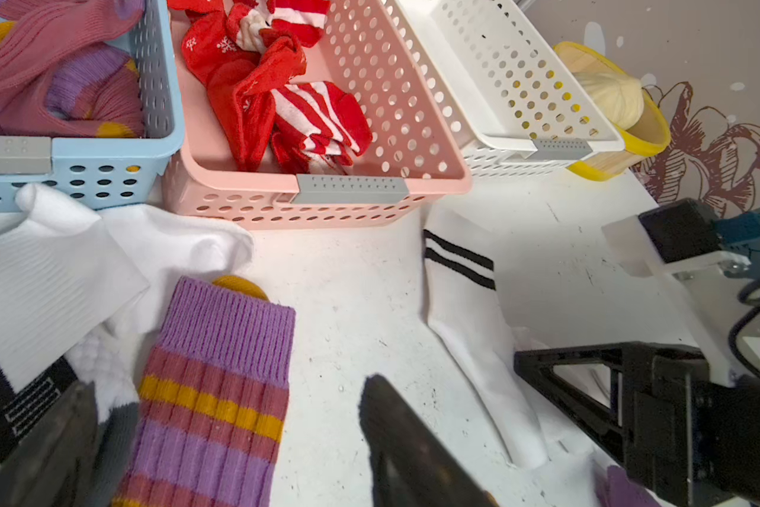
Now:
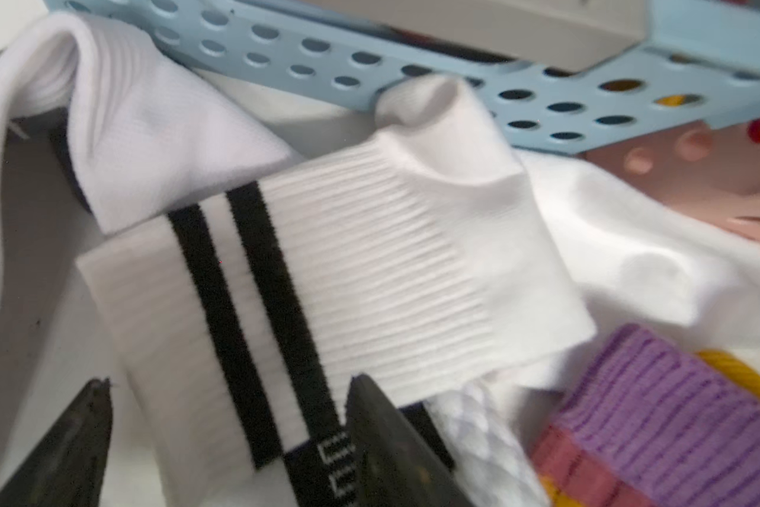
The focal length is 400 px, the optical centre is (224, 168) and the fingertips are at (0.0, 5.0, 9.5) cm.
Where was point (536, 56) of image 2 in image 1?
[30, 171]
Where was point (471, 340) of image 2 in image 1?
[79, 313]
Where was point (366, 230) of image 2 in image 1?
[13, 275]
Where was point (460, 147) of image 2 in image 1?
[58, 216]
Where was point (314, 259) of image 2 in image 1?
out of view
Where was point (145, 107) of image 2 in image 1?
out of view
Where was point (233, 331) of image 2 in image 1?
out of view
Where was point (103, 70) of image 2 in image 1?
out of view
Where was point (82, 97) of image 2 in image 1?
out of view
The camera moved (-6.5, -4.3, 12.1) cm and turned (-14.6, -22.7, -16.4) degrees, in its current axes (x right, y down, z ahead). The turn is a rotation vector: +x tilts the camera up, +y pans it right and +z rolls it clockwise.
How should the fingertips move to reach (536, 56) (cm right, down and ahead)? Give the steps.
In image 1: (30, 171)
Lens distortion: small
Without the rotation = (30, 171) rotated by (14.6, 22.7, 16.4) degrees = (217, 41)
Parallax in x = 217 - 536 = -319 px
Pixels from centre = 217 - 224 = -7 px
Depth = (focal length * move right - pixels from centre * move ahead) / parallax = (400 * (-6.5) - (-7) * 12.1) / (-319) = (-2600 - (-84.7)) / (-319) = -2515.3 / (-319) = 7.9 cm
Right of the camera = (x - centre x) * depth / focal length = (536 - 224) * 7.9 / 400 = 6.2 cm
Down from the camera = (y - centre y) * depth / focal length = (56 - 168) * 7.9 / 400 = -2.2 cm
From the fingertips = (right, down, depth) - fingertips = (6.2, -2.2, 7.9) - (0.0, 5.0, 9.5) = (6.2, -7.2, -1.6) cm
Would the fingertips close on that exact spot? no
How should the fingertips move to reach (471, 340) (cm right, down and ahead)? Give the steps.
In image 1: (79, 313)
Lens distortion: small
Without the rotation = (79, 313) rotated by (14.6, 22.7, 16.4) degrees = (228, 180)
Parallax in x = 228 - 471 = -243 px
Pixels from centre = 228 - 224 = 4 px
Depth = (focal length * move right - pixels from centre * move ahead) / parallax = (400 * (-6.5) - 4 * 12.1) / (-243) = (-2600 - 48.4) / (-243) = -2648.4 / (-243) = 10.9 cm
Right of the camera: about 6.8 cm
Down from the camera: about 4.4 cm
From the fingertips = (right, down, depth) - fingertips = (6.8, 4.4, 10.9) - (0.0, 5.0, 9.5) = (6.8, -0.6, 1.4) cm
Would the fingertips close on that exact spot? no
